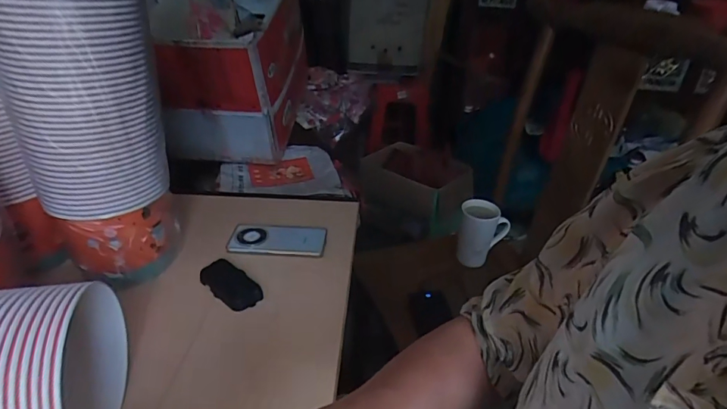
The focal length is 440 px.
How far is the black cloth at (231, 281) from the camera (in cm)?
66.3
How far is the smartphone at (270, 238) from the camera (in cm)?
76.6
